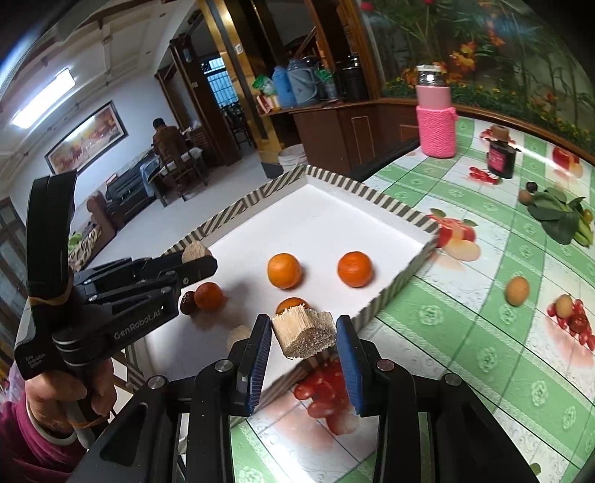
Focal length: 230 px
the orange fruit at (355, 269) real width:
3.2 cm
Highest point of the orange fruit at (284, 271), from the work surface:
3.1 cm
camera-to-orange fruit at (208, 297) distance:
22.0 cm
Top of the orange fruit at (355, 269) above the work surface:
2.6 cm
